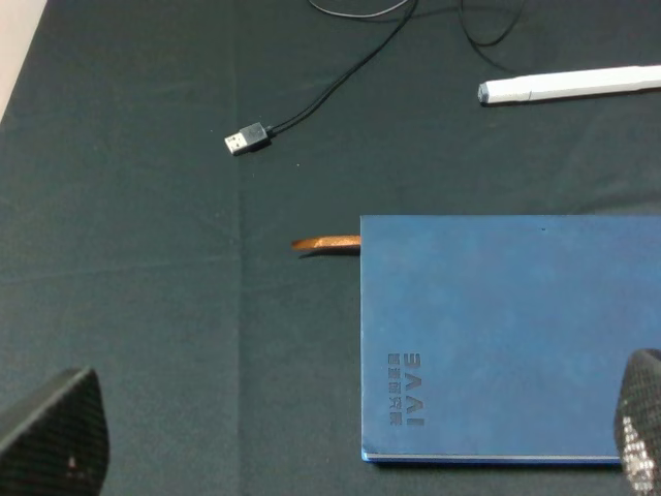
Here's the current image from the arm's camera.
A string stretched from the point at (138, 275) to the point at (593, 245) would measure two hundred eighty-nine millimetres.
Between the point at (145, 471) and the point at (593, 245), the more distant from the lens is the point at (593, 245).
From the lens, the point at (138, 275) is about four hundred eight millimetres away.
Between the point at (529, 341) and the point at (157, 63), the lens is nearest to the point at (529, 341).
